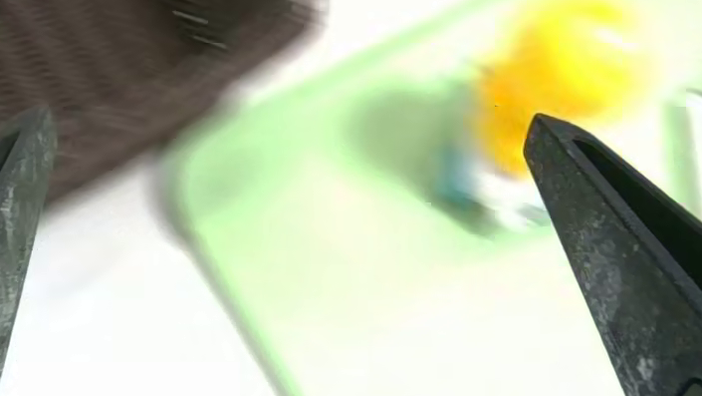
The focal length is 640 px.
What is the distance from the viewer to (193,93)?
0.770ft

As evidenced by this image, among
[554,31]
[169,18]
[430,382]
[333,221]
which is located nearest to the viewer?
[554,31]

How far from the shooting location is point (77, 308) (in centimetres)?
28.6

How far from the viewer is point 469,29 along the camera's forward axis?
38.2 cm

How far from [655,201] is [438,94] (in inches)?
10.43

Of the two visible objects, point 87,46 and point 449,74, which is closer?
point 87,46

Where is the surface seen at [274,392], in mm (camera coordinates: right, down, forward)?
(-35, 85, 287)

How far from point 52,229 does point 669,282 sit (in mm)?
280

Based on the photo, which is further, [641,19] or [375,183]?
[641,19]

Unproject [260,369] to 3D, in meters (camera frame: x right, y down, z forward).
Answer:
(-0.041, 0.076, 0.290)

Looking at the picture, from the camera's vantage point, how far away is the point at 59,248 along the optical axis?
0.969 feet

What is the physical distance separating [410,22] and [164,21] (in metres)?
0.14

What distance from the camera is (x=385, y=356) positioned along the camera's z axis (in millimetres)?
300

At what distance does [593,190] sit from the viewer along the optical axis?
106 millimetres

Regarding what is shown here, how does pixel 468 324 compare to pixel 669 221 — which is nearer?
pixel 669 221

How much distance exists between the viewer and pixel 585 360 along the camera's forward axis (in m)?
0.32

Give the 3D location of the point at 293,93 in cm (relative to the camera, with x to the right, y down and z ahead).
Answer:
(-3.2, -5.7, 34.6)

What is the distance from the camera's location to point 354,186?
0.33 meters

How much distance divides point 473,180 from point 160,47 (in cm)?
17.9

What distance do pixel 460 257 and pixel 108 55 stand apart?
0.21m

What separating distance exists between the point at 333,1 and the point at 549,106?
167 millimetres

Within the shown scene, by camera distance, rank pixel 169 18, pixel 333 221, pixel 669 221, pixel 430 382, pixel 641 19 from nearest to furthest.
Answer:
pixel 669 221 < pixel 430 382 < pixel 333 221 < pixel 169 18 < pixel 641 19

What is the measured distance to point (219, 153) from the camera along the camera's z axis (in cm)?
32.6
